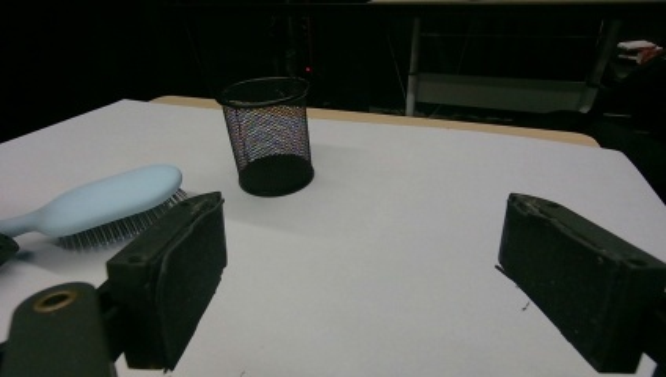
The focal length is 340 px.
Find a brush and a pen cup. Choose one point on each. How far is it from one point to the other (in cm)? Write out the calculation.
Brush: pixel (104, 211), depth: about 27.8 cm
Pen cup: pixel (263, 102), depth: about 29.2 cm
Gap in the image plane: about 15.7 cm
Depth gap = 29.2 - 27.8 = 1.4 cm
Straight-line distance = sqrt(gap in the image plane^2 + depth gap^2) = sqrt(15.7^2 + 1.4^2) = 15.8 cm
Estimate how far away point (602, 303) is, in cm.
6.2
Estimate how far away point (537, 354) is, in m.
0.199
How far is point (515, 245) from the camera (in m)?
0.086
